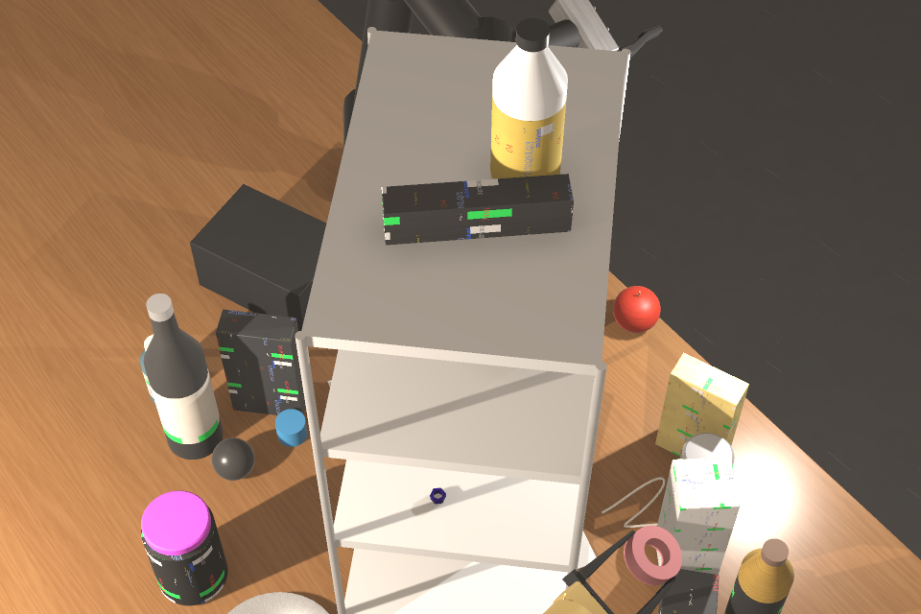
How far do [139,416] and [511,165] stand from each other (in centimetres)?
83.8

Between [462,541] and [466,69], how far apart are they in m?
0.529

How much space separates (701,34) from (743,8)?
0.503 ft

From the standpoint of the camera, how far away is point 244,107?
2.344 metres

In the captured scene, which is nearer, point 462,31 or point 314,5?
point 462,31

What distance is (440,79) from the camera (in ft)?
4.983

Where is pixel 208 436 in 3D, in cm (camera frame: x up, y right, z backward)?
(-17.3, -33.6, -192.1)

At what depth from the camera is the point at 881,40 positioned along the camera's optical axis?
11.932 feet

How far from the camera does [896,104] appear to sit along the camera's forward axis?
3.503 meters

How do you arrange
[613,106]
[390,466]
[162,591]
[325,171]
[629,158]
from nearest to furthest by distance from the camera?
1. [613,106]
2. [390,466]
3. [162,591]
4. [325,171]
5. [629,158]

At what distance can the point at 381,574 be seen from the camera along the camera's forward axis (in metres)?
1.828

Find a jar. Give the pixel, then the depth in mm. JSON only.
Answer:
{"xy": [184, 548], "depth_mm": 1704}

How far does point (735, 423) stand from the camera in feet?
6.129

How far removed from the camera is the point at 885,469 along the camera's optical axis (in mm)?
2889

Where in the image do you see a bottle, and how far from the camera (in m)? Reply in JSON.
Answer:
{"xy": [180, 385], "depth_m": 1.805}

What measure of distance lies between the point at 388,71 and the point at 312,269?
545 millimetres

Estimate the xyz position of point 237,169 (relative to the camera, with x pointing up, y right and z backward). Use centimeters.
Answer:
(21.6, -35.0, -226.3)

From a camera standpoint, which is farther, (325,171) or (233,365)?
(325,171)

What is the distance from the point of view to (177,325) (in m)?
1.763
